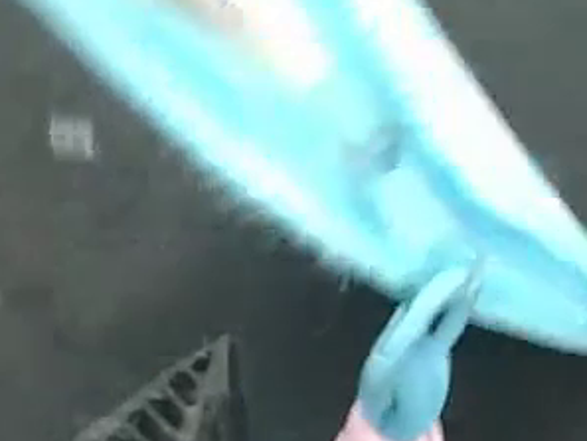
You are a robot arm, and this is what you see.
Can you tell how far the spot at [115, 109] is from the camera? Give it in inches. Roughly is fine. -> Around 12 in
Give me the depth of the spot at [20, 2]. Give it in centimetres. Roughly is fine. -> Around 32 cm
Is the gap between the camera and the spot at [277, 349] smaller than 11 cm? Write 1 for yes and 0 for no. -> 0
